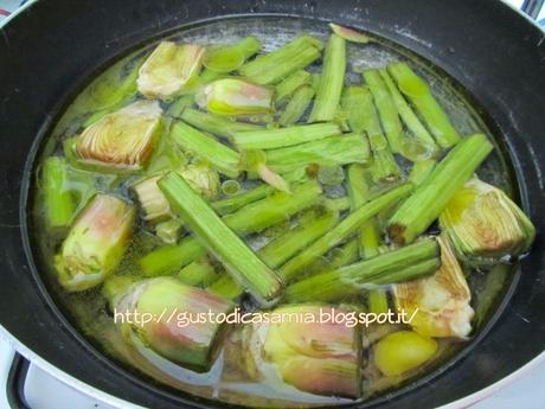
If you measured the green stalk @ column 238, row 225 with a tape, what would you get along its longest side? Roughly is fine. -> ~90mm.
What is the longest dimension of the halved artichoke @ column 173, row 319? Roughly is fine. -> ~49mm.
